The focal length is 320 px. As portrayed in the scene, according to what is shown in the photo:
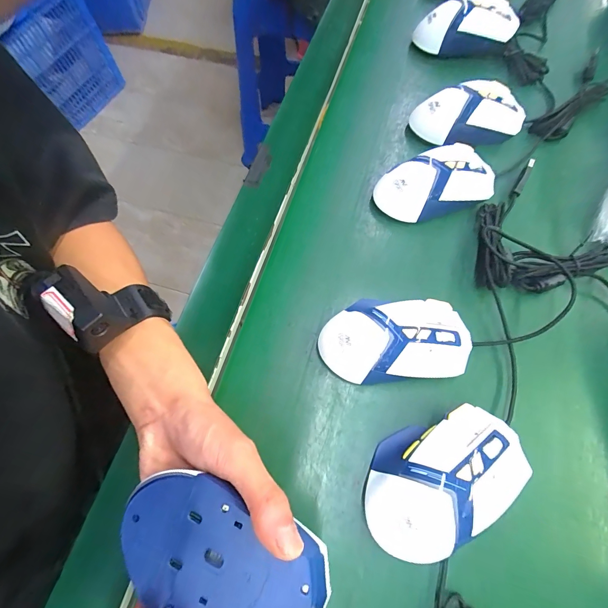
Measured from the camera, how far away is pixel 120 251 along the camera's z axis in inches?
11.55

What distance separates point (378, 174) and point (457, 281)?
0.151m

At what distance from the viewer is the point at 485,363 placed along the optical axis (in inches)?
11.37

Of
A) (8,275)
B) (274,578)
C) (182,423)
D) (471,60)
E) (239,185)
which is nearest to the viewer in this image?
(274,578)

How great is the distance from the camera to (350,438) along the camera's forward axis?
264 mm

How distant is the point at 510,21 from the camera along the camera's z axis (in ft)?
1.432

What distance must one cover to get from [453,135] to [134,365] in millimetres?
411

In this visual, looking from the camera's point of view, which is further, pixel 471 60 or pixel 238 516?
pixel 471 60

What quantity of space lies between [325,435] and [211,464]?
10.5 cm

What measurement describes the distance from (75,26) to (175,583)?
7.933ft

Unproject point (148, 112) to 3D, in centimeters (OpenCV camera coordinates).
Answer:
(-80.8, -99.2, 164.2)

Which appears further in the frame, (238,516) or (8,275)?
(8,275)

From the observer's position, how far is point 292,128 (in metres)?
1.380

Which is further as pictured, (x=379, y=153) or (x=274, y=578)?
(x=379, y=153)

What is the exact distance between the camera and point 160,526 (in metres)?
0.178

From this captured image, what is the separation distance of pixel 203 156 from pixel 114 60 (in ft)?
2.929

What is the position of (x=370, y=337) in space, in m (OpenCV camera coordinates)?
(0.052, 0.026, 0.254)

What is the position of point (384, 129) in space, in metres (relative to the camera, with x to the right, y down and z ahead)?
(0.100, -0.219, 0.408)

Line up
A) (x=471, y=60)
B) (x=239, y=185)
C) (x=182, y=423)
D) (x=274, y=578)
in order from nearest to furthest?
(x=274, y=578), (x=182, y=423), (x=471, y=60), (x=239, y=185)

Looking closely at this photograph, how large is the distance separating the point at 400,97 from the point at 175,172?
1267 mm

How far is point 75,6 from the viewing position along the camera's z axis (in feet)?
5.195

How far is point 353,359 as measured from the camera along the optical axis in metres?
0.260

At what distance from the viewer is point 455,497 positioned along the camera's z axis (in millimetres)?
208
